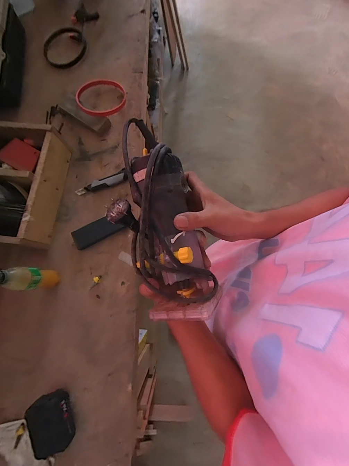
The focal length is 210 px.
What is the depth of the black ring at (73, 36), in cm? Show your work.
Opposite edges: (43, 48), (87, 48)
Actual span ≈ 15.9 cm
Apparent span = 87 - 43 = 44 px
Depth = focal length * actual span / apparent span = 210 * 15.9 / 44 = 75.9 cm
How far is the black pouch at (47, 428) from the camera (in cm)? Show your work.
Opposite edges: (43, 394), (58, 453)
Actual span ≈ 14.6 cm
Apparent span = sqrt((58 - 43)^2 + (453 - 394)^2) = 61 px
Depth = focal length * actual span / apparent span = 210 * 14.6 / 61 = 50.3 cm
